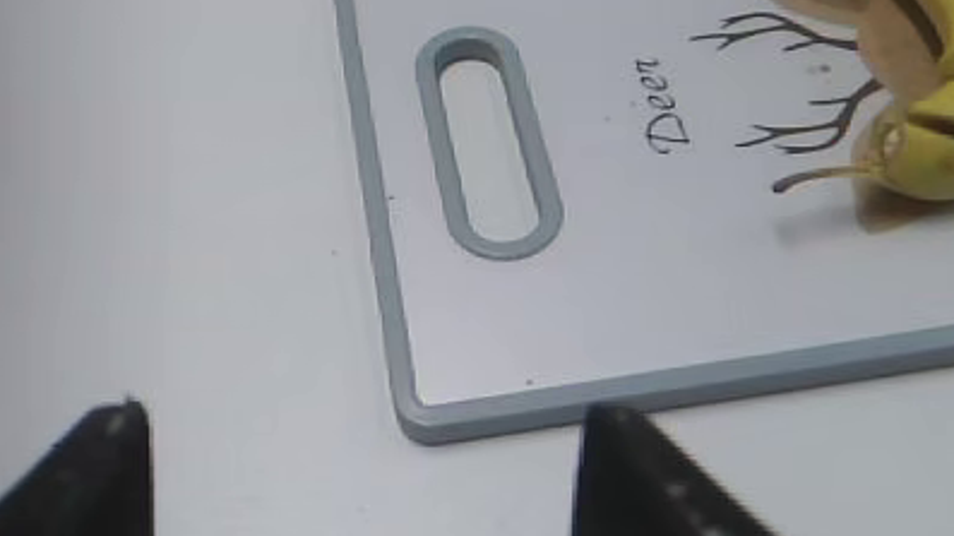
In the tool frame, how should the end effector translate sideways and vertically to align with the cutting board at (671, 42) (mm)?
122 mm right, 40 mm down.
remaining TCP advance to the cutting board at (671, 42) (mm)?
About 331 mm.
